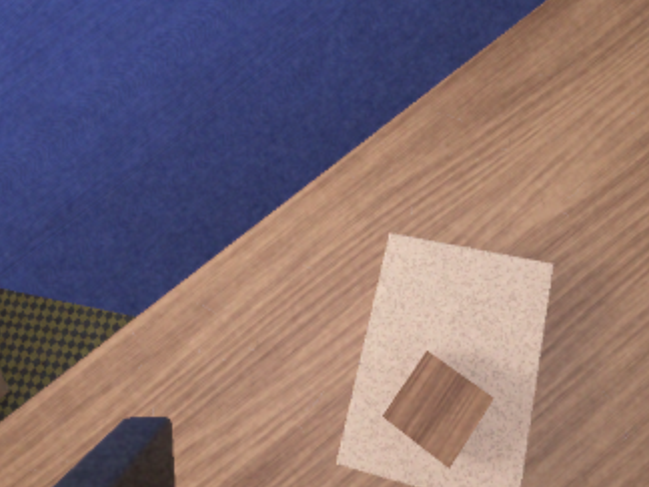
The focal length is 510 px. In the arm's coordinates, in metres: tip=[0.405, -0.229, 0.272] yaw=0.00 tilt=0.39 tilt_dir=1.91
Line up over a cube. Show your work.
Cube: at (437, 407)
Going straight down, the gripper lands at: (432, 409)
Offset right in the image ≈ 0.003 m
Offset up in the image ≈ 0.001 m
Image right, in the arm's axes = (cos(yaw), sin(yaw)) = (cos(0.00), sin(0.00)) = (1.000, 0.000)
Image up, in the arm's axes = (-sin(yaw), cos(yaw)) = (0.000, 1.000)
Move = offset right · image right + offset up · image up = 0.003 · (1.000, 0.000) + 0.001 · (0.000, 1.000) = (0.003, 0.001) m
New position = tip + move = (0.405, -0.229) + (0.003, 0.001) = (0.408, -0.228) m
Length of the move = √(0.003² + 0.001²) = 0.003 m
Lined up to begin with (within 0.02 m)? 0.003 < 0.02, so yes
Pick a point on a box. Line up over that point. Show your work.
Box: at (469, 333)
Going straight down, the gripper lands at: (432, 409)
Offset right in the image ≈ 0.028 m
Offset up in the image ≈ 0.047 m
Image right, in the arm's axes = (cos(yaw), sin(yaw)) = (cos(0.00), sin(0.00)) = (1.000, 0.000)
Image up, in the arm's axes = (-sin(yaw), cos(yaw)) = (0.000, 1.000)
Move = offset right · image right + offset up · image up = 0.028 · (1.000, 0.000) + 0.047 · (0.000, 1.000) = (0.028, 0.047) m
New position = tip + move = (0.405, -0.229) + (0.028, 0.047) = (0.433, -0.182) m
Length of the move = √(0.028² + 0.047²) = 0.055 m
Lined up to begin with (within 0.02 m)? 0.055 ≥ 0.02, so no
